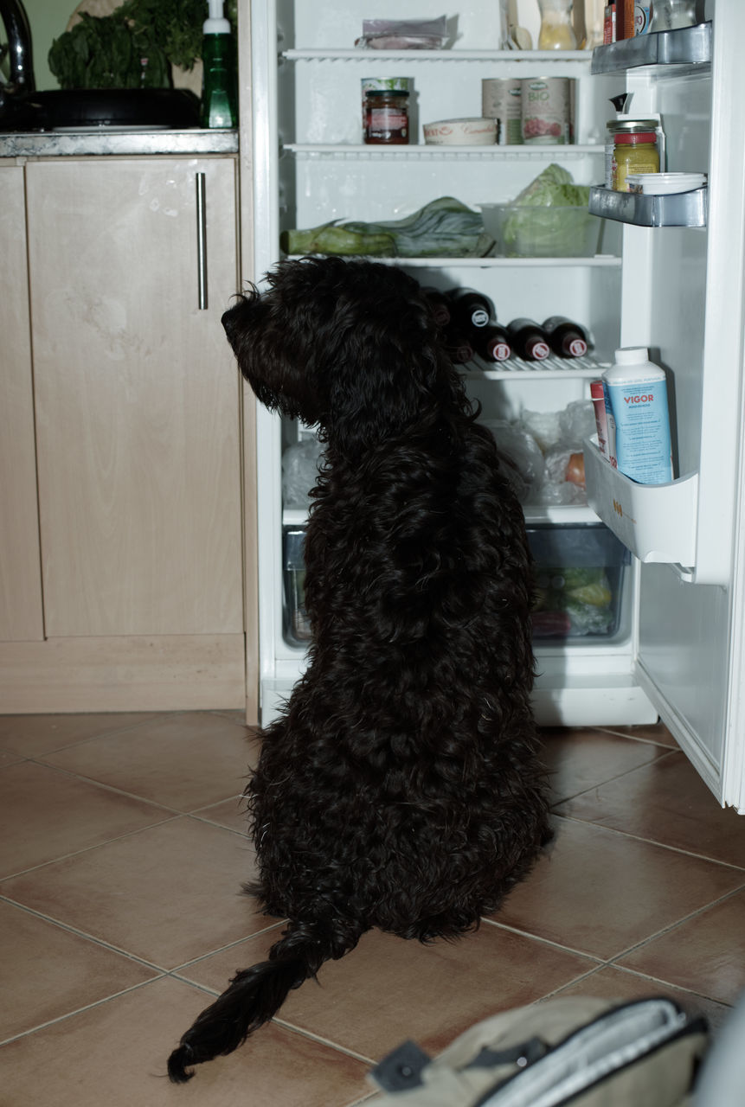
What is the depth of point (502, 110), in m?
2.750
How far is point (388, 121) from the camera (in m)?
2.623
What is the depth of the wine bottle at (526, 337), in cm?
287.9
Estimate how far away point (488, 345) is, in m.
2.818
